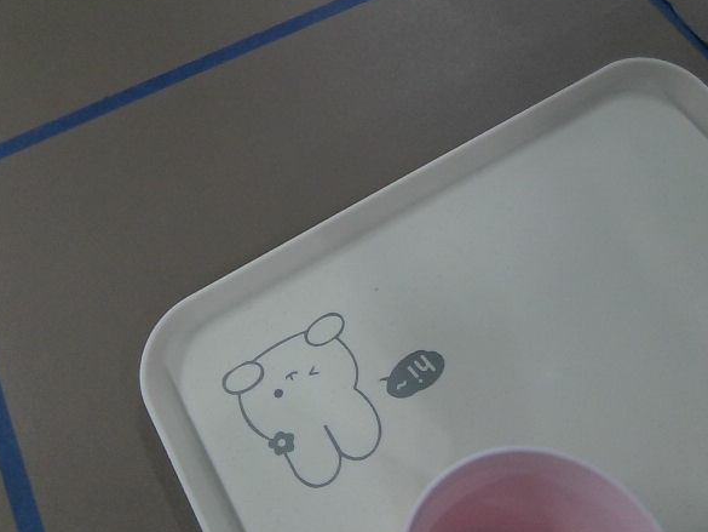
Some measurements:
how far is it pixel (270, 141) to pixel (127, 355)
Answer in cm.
12.8 centimetres.
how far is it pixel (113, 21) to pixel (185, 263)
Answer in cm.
16.4 centimetres.
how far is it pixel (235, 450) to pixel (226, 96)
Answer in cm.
18.5 centimetres.
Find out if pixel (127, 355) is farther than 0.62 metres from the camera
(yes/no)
No.
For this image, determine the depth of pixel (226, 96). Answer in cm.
30.7 centimetres.
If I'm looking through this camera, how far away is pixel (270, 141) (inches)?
11.6 inches.
